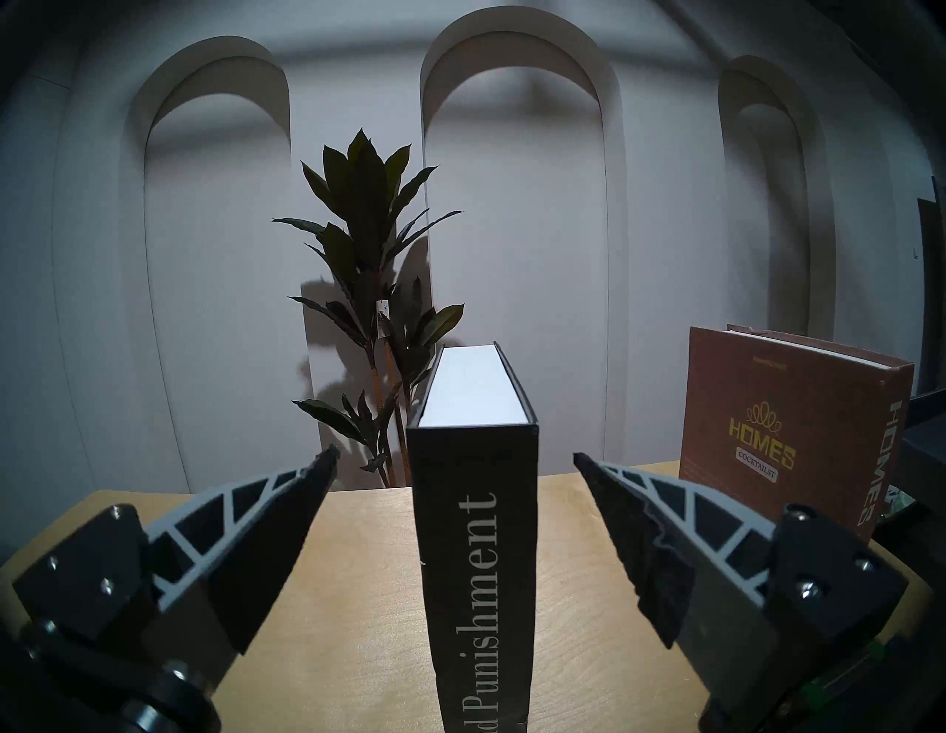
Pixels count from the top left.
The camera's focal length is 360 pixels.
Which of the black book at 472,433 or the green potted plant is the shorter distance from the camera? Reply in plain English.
Looks like the black book.

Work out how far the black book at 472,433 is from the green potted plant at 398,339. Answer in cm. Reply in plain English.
Somewhere around 120 centimeters.

